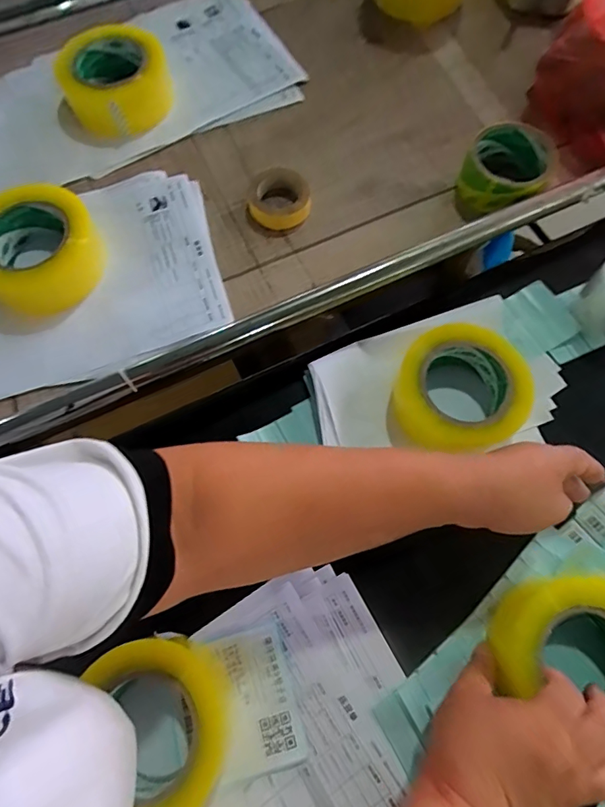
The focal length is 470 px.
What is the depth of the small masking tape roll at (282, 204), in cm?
52.3
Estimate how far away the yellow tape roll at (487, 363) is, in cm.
46.1
